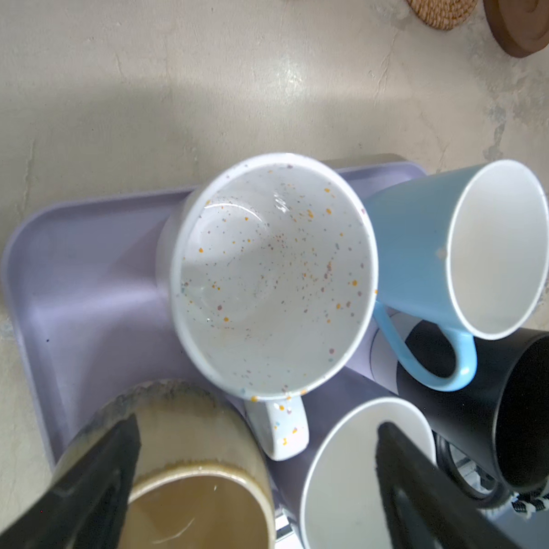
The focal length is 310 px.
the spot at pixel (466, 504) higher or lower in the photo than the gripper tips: lower
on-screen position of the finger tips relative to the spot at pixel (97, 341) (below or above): below
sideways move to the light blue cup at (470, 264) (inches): 5.5 to the right
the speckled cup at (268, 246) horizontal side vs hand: right
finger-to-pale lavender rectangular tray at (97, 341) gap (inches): 5.0
